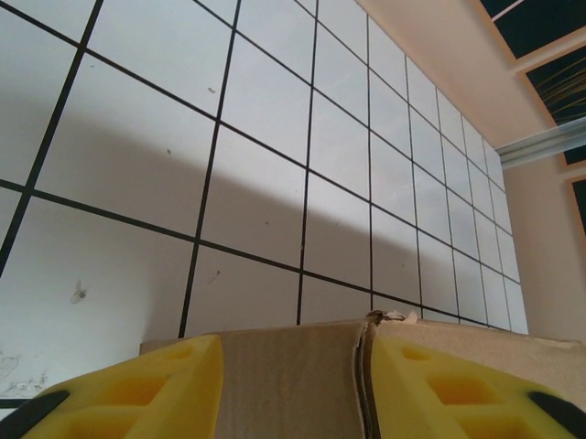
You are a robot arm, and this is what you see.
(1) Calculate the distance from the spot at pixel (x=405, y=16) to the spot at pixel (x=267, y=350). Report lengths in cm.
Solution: about 59.0 centimetres
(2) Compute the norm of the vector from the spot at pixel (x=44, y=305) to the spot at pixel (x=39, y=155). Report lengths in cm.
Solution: about 8.0 centimetres
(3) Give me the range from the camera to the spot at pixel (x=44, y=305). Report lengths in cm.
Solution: about 18.1 centimetres
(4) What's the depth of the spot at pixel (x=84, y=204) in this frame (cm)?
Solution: about 20.5 centimetres
